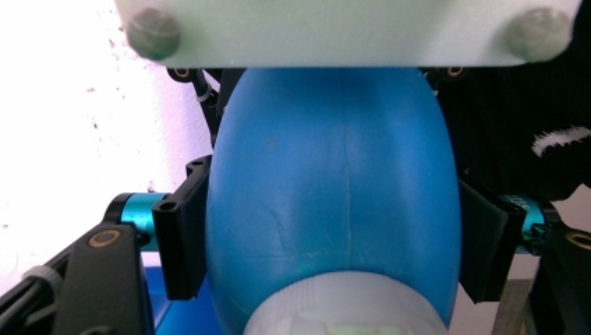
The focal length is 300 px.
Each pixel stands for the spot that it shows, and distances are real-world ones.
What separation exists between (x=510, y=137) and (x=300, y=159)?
0.36 m

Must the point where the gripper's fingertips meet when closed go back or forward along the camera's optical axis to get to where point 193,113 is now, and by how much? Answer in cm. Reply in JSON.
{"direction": "forward", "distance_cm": 15.7}

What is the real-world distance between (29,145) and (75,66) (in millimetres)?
90

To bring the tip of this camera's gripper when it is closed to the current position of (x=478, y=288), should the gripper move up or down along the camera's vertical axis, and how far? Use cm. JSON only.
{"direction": "down", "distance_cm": 2.8}

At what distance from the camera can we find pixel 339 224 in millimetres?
63

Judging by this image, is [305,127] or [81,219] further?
[81,219]

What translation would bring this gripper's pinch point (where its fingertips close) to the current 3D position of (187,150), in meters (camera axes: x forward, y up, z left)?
(0.167, 0.022, 0.110)

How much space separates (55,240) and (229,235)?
13.32 inches

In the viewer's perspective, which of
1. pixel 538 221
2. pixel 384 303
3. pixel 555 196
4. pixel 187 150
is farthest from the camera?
pixel 555 196

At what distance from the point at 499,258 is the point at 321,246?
53mm

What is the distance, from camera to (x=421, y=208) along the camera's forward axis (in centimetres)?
6.5

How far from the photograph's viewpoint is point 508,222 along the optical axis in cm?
7.7

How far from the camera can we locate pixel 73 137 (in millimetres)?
274

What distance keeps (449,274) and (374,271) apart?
0.02 meters

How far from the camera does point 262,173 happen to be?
65mm

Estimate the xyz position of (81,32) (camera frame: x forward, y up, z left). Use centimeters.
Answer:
(24.8, 11.1, 17.6)

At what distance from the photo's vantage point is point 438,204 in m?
0.07

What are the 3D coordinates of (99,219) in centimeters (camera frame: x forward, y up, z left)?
(30.0, -5.3, 19.5)

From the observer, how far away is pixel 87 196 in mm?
292

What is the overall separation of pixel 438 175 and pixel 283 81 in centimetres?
4.1

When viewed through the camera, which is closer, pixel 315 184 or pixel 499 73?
pixel 315 184

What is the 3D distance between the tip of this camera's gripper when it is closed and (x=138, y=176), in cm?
23.6

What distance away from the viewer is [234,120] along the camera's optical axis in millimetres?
71

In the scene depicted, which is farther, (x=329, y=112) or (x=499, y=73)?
(x=499, y=73)

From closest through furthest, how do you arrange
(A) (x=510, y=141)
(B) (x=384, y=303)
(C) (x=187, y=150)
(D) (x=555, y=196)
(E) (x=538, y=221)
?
(B) (x=384, y=303)
(E) (x=538, y=221)
(C) (x=187, y=150)
(A) (x=510, y=141)
(D) (x=555, y=196)

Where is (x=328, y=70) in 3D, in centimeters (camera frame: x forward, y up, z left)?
(6.7, 2.1, -0.8)

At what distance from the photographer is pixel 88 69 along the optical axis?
10.10 inches
